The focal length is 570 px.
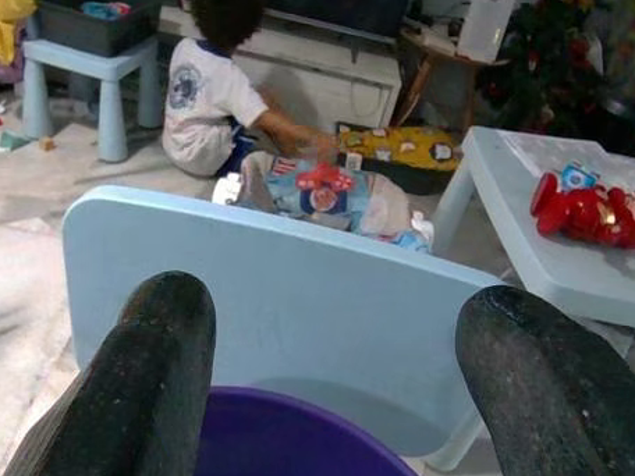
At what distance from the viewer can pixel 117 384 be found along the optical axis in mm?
63

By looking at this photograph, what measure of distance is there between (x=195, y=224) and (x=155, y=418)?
0.364 metres

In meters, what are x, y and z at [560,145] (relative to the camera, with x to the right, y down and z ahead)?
(0.484, -0.184, 1.148)

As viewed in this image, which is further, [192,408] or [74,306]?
[74,306]

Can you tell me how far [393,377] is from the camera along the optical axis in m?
0.462

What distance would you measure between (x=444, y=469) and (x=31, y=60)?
4.541ft

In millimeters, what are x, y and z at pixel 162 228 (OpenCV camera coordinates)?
(-116, -6, 421)

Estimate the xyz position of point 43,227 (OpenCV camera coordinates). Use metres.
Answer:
(-0.630, -0.024, 1.285)

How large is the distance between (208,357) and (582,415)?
60 millimetres

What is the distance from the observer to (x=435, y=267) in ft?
1.388

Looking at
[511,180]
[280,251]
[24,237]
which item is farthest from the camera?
[24,237]

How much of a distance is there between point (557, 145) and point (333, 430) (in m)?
0.970

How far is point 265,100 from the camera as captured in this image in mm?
1497

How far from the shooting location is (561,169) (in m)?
1.063

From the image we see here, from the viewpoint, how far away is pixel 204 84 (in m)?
1.467

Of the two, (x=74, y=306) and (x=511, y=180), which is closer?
(x=74, y=306)

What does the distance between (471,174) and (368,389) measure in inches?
30.86

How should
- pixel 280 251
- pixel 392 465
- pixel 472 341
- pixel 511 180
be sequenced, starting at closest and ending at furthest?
1. pixel 472 341
2. pixel 392 465
3. pixel 280 251
4. pixel 511 180

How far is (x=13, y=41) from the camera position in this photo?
1413 mm

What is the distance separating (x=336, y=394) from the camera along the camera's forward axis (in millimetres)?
471

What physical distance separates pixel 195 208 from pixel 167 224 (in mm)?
25

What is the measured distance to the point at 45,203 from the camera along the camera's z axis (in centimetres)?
135.3

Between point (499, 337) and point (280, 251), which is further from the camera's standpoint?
point (280, 251)
